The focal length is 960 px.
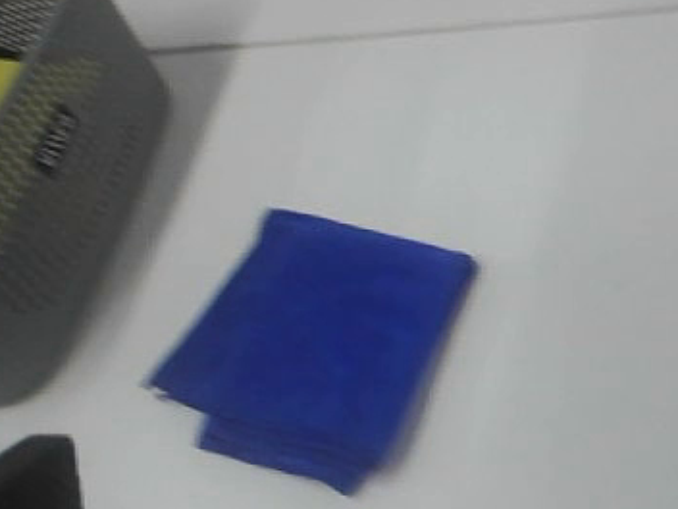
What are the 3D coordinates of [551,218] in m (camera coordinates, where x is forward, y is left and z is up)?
(0.632, -0.142, 0.024)

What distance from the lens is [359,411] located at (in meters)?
0.59

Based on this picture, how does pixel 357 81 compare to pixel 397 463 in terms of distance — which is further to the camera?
pixel 357 81

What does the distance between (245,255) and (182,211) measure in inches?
3.43

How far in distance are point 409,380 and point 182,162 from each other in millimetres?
309

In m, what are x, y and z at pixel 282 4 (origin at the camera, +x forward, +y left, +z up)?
(0.871, 0.050, 0.223)

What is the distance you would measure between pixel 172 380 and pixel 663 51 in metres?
0.42

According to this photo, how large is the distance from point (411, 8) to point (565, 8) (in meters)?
0.13

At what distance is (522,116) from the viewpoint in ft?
2.28

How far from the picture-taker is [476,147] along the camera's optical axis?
69.4 centimetres

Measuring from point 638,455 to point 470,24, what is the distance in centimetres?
39.5

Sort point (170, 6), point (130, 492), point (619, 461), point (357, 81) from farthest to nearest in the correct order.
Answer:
point (170, 6) → point (357, 81) → point (130, 492) → point (619, 461)

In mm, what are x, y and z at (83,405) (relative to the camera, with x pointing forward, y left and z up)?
(684, 173, -103)

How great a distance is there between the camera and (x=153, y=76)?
2.630ft

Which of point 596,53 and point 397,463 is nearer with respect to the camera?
point 397,463

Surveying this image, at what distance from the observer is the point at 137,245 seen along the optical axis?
0.76 m

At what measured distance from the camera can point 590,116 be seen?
2.202 feet

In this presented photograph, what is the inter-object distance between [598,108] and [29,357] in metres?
0.43

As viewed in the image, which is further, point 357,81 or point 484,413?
point 357,81

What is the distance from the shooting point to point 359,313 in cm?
63.4

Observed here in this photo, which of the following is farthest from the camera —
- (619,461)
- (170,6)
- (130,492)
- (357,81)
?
(170,6)

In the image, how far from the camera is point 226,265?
71.4 centimetres

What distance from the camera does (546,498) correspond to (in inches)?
20.53
